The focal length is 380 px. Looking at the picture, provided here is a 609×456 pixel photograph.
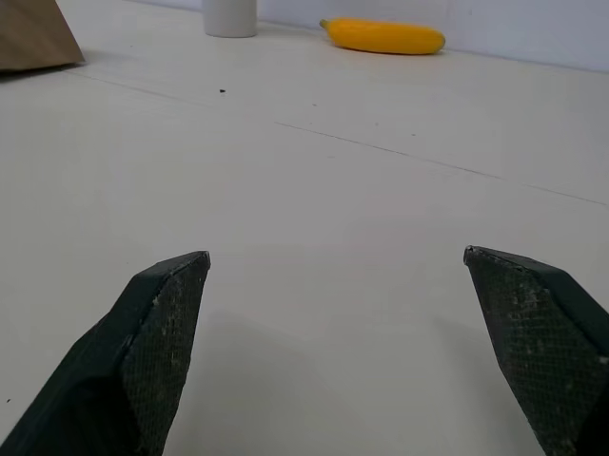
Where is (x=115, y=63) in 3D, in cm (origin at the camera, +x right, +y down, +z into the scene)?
(-19.1, -17.2, 38.6)

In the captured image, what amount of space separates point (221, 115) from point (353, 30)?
0.27 metres

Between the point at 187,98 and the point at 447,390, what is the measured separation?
0.29 metres

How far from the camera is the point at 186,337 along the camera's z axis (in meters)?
0.08

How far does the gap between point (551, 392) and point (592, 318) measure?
0.052ft

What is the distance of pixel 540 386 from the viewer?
0.07 m

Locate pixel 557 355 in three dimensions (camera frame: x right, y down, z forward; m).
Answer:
(0.046, 0.023, 0.066)

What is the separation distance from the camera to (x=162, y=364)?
70mm

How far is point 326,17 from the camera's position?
1.866 ft

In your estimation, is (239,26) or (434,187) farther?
(239,26)

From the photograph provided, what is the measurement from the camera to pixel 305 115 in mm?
288

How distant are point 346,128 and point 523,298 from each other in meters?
0.21

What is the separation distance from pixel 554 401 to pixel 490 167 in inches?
7.59

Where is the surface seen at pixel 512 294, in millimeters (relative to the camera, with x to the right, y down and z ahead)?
(46, 15, 80)

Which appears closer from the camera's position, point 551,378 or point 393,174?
point 551,378

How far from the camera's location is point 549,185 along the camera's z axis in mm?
216

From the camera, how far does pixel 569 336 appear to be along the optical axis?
0.207 feet

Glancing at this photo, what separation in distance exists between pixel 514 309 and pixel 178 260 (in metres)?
0.08

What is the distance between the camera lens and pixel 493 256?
3.53 inches

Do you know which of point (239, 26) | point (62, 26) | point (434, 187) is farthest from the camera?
point (239, 26)

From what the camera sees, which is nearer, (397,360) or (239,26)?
(397,360)

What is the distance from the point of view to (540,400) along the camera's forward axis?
2.75 inches

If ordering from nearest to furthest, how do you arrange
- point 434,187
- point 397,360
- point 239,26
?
point 397,360
point 434,187
point 239,26
